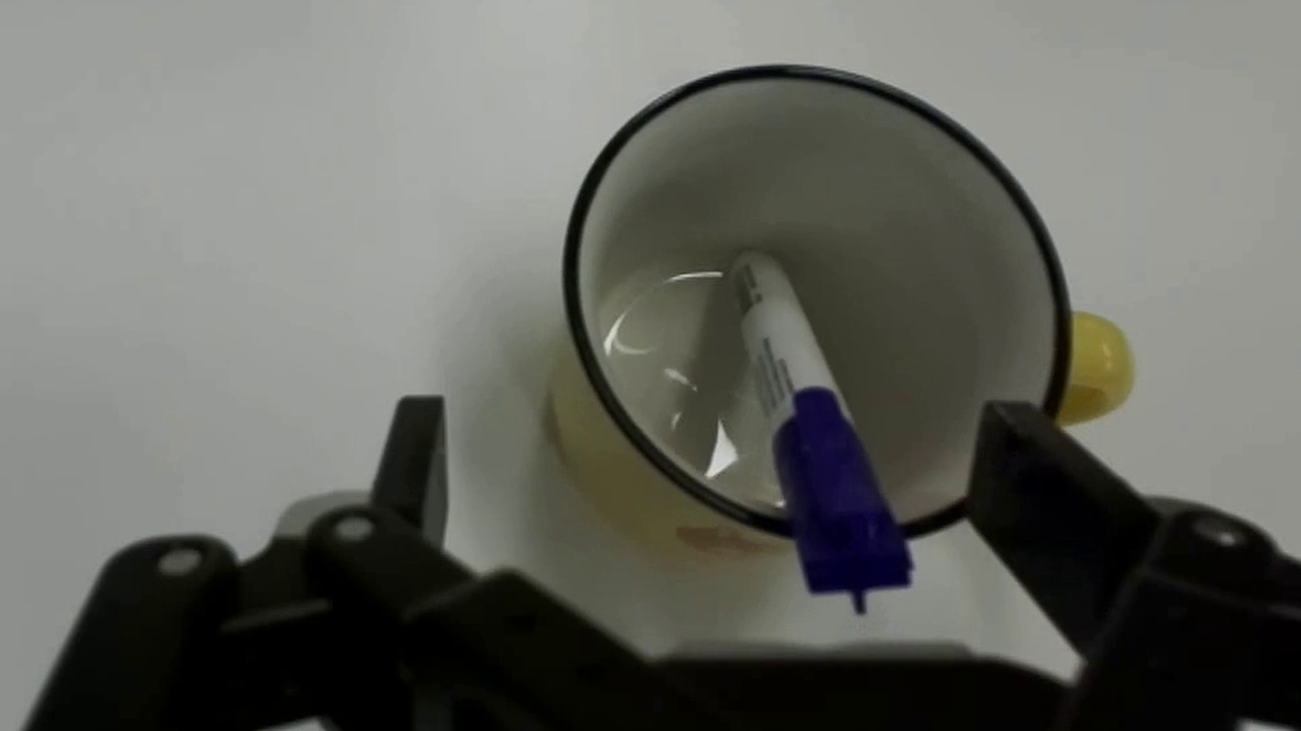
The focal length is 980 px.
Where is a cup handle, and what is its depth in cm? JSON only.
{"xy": [1098, 377], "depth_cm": 20.1}
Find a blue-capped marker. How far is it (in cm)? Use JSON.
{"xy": [855, 557], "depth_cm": 14.0}
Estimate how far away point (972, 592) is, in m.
0.25
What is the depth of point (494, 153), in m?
0.29
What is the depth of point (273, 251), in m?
0.27
